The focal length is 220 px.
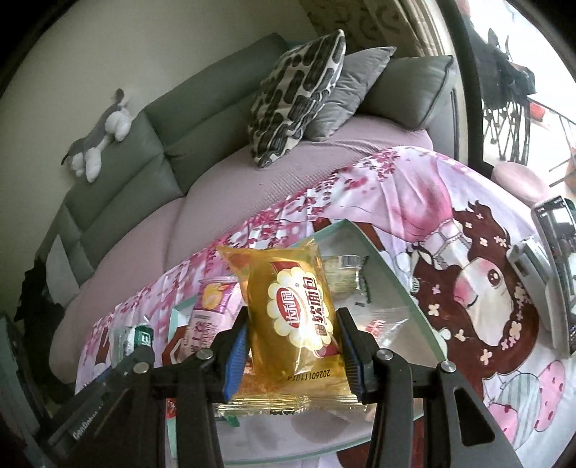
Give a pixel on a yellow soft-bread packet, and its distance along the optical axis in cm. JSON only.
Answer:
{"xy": [295, 317], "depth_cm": 10.3}

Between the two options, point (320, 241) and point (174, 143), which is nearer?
point (320, 241)

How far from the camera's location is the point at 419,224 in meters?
0.249

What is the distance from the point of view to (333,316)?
11.1cm

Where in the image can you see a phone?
[555,266]

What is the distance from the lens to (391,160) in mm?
362

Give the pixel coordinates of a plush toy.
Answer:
(100,140)

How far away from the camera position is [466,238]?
203 millimetres

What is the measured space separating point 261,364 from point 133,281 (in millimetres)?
625

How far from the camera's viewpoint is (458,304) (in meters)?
0.167

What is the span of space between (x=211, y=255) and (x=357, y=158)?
1.206 ft

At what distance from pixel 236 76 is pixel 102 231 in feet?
3.412

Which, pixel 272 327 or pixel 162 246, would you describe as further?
pixel 162 246

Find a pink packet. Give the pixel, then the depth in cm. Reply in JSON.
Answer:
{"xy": [211, 309], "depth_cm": 18.9}

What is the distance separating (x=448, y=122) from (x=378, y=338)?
672 mm

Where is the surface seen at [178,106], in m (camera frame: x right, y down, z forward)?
(-0.532, -0.694, 0.766)

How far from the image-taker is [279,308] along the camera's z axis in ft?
0.344

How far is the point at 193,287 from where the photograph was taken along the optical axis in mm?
353

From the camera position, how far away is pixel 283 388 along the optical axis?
94 millimetres

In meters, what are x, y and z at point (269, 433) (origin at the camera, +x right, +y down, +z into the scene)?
(-0.022, 0.175, 0.163)
